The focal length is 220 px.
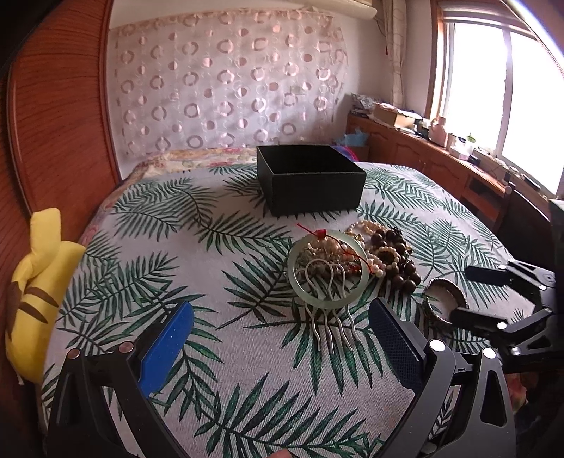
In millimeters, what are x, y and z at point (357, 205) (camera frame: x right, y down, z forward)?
(104, -47, 285)

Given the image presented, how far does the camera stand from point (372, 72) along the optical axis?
1665 millimetres

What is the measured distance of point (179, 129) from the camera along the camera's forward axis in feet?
5.578

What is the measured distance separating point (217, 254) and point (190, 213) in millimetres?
94

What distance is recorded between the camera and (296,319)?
165 mm

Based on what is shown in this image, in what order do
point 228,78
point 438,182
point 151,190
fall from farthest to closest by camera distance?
1. point 228,78
2. point 438,182
3. point 151,190

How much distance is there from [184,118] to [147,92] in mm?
485

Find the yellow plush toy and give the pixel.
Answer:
(32, 292)

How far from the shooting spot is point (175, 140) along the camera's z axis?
1754mm

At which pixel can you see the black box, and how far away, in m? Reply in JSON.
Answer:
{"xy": [310, 183], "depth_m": 0.249}

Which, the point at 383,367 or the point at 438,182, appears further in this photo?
the point at 438,182

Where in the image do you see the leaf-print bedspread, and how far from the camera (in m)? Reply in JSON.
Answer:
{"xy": [226, 268], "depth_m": 0.203}

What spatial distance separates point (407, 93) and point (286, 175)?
2254 millimetres

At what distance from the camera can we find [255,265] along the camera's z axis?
208mm

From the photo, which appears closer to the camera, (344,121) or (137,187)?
(137,187)

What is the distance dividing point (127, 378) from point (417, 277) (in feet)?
0.764

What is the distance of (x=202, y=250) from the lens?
220 millimetres

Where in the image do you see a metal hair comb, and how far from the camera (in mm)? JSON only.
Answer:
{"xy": [328, 317], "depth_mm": 166}

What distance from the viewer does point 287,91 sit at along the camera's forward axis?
1725mm

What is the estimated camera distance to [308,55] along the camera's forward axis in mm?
1489

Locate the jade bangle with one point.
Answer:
(328,270)

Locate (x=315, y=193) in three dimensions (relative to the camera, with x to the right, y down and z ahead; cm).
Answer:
(4.2, -5.6, 25.9)
